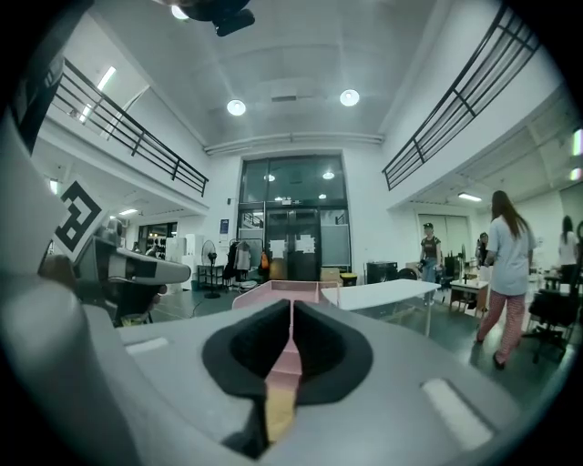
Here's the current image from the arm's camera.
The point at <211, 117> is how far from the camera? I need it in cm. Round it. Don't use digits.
three hundred nine centimetres
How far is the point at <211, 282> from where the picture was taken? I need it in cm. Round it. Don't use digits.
three hundred two centimetres
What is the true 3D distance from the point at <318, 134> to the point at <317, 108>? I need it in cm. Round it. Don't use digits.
seventy-six centimetres
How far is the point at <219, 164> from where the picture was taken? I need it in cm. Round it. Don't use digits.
four hundred eleven centimetres
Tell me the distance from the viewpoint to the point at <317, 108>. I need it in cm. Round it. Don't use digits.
two hundred ninety centimetres
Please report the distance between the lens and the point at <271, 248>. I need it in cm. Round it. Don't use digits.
three hundred eighty-nine centimetres
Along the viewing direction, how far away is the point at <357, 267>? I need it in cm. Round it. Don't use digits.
three hundred thirty-six centimetres
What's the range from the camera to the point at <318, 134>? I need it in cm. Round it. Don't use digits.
three hundred fifty-six centimetres
